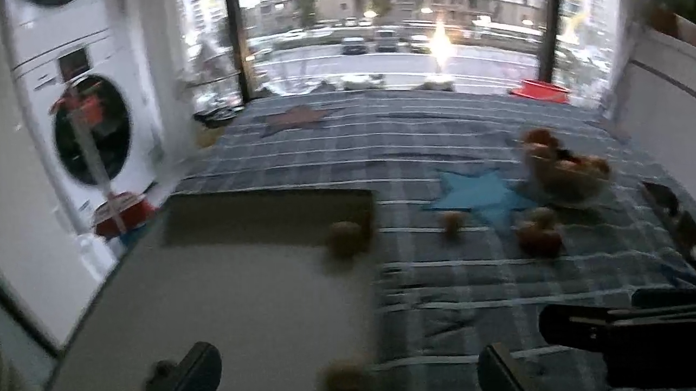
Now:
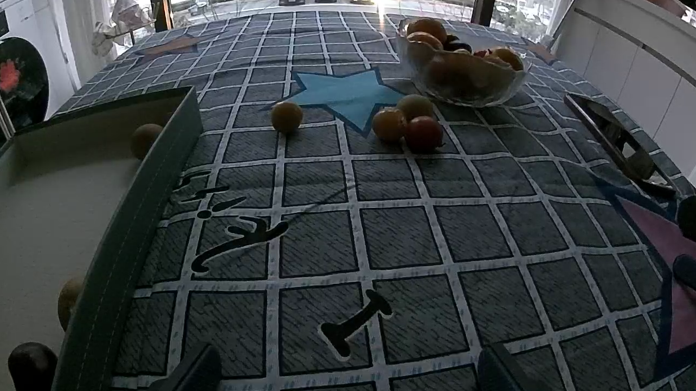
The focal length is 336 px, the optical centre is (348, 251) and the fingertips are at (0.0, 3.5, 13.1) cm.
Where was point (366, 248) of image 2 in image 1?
[526, 333]
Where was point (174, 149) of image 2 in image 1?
[376, 250]
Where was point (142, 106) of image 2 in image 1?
[320, 198]
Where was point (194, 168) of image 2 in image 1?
[386, 265]
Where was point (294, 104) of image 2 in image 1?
[455, 211]
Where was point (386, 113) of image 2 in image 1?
[527, 226]
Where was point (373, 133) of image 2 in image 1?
[515, 239]
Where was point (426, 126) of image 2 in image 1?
[554, 238]
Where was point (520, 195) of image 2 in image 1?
[613, 287]
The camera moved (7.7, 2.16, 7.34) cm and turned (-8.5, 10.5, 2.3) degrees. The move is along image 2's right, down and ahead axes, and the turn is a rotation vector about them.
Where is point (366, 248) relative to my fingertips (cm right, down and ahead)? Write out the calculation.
Same point in image 1: (526, 333)
Lens distortion: too large to triangulate
Depth by eye ~ 15.3 cm
Right of the camera = (x - centre x) * depth / focal length = (366 - 348) * 15.3 / 336 = 0.8 cm
Down from the camera = (y - centre y) * depth / focal length = (248 - 251) * 15.3 / 336 = -0.1 cm
From the fingertips = (right, down, depth) - fingertips = (0.8, -0.1, 15.3) - (0.0, 3.5, 13.1) = (0.8, -3.6, 2.2) cm
If I closed now, would that point be between the fingertips? no
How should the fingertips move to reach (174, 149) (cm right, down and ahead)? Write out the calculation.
Same point in image 1: (376, 250)
Lens distortion: too large to triangulate
Depth by eye ~ 17.4 cm
Right of the camera ~ -10.3 cm
Down from the camera ~ -6.1 cm
From the fingertips = (right, down, depth) - fingertips = (-10.3, -6.1, 17.4) - (0.0, 3.5, 13.1) = (-10.3, -9.6, 4.3) cm
If I closed now, would that point be between the fingertips? no
